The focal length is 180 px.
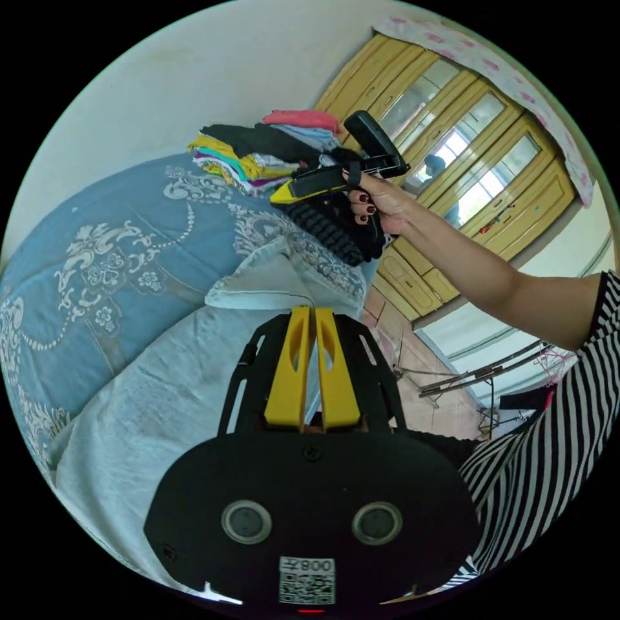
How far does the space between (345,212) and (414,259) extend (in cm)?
126.7

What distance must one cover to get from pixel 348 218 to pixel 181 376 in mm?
658

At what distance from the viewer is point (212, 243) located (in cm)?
42.5

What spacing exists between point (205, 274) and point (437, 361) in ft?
8.554

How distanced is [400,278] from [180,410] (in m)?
1.954

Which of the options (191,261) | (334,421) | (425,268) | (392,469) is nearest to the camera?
(392,469)

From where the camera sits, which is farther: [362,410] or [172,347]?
[172,347]

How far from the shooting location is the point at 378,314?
5.791ft

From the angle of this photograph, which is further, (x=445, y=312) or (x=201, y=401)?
(x=445, y=312)

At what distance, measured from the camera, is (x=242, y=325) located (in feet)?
1.162

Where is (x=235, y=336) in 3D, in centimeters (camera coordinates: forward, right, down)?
(33.6, -15.0, 4.1)

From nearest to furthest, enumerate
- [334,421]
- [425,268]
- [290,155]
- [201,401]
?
1. [334,421]
2. [201,401]
3. [290,155]
4. [425,268]

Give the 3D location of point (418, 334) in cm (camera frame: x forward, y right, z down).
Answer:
(197.2, 128.9, 23.2)

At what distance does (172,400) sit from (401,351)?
186.1 cm

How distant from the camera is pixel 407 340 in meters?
1.836

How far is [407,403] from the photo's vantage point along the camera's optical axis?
4.569 feet

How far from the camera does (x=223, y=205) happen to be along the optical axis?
517 millimetres

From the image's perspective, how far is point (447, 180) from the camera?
0.979m

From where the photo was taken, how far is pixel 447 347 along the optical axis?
6.225 feet

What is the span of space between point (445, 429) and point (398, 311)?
153.7cm

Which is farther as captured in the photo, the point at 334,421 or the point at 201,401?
the point at 201,401

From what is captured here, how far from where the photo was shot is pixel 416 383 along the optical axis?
1549 mm

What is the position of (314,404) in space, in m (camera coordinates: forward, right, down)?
(0.316, 0.004, 0.166)
